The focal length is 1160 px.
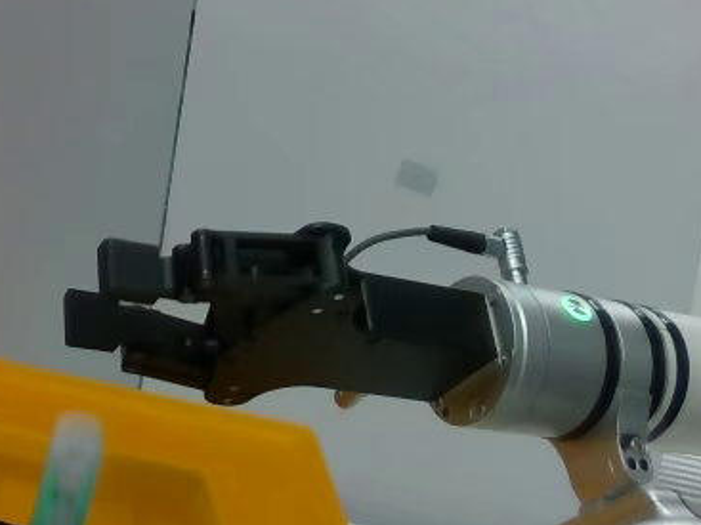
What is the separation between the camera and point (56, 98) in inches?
29.89

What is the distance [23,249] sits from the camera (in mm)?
749

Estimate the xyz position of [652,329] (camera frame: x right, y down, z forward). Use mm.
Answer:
(114, 26, 459)

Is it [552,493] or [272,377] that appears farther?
[552,493]

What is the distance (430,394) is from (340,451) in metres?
0.48

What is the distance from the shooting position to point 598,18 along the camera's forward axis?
86.1cm

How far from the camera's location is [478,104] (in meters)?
0.88

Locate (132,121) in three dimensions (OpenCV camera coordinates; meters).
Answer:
(-0.162, -0.106, 0.863)

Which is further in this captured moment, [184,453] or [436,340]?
[184,453]

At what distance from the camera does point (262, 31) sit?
917mm

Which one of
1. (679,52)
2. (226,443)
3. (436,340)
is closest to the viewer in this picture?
(436,340)

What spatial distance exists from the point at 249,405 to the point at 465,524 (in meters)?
0.19

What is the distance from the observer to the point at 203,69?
0.93 meters

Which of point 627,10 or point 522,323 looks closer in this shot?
point 522,323

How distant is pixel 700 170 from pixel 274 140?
0.31 metres

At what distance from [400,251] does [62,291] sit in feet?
0.85

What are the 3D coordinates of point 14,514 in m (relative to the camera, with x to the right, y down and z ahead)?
(-0.131, 0.099, 0.442)

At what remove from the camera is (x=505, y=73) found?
876mm

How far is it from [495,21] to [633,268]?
205 millimetres

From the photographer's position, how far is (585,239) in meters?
0.86

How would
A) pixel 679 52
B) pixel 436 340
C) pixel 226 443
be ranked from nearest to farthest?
1. pixel 436 340
2. pixel 226 443
3. pixel 679 52

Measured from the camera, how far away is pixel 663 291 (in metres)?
0.85

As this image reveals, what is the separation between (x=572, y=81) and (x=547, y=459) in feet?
0.90
